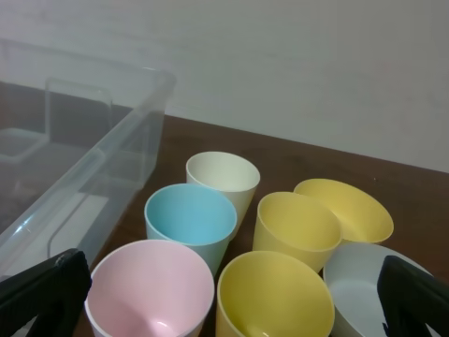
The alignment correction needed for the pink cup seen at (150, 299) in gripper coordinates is 0.06 meters left and 0.12 meters down.
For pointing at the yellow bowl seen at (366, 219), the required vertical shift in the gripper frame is down.
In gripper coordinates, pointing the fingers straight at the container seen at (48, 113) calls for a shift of 0.26 meters left and 0.04 meters down.
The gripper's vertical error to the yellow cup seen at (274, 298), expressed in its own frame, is 0.12 meters down.
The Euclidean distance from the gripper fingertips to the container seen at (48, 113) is 0.44 meters.
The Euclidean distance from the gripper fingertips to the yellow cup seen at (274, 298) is 0.16 meters.
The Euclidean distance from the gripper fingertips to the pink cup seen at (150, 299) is 0.17 meters.
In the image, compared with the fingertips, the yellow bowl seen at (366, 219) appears higher.
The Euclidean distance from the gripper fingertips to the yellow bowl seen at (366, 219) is 0.35 meters.
